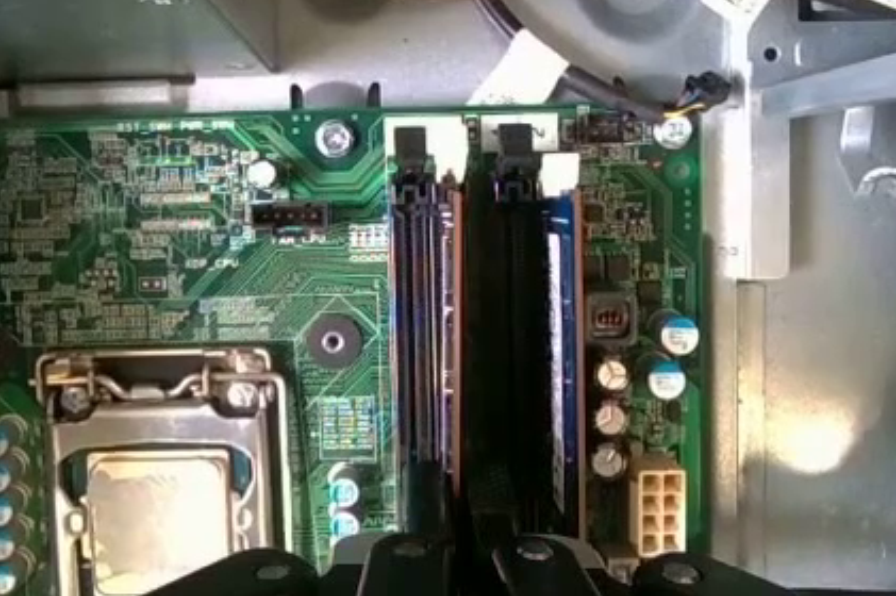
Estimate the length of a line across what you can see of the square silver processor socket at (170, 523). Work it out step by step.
Physical size ≈ 3.1 cm
Endpoints: (87, 528), (232, 520)
Apparent size = sqrt((232 - 87)^2 + (528 - 520)^2) = 145 px
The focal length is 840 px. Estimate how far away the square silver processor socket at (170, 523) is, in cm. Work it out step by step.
Distance = focal length * physical size / apparent size = 840 * 3.1 / 145 = 18.0 cm
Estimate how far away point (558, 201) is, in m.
0.15
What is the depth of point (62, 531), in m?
0.18
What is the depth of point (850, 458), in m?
0.20
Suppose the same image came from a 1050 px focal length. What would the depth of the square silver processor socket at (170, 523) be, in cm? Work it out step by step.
Distance = focal length * physical size / apparent size = 1050 * 3.1 / 145 = 22.4 cm
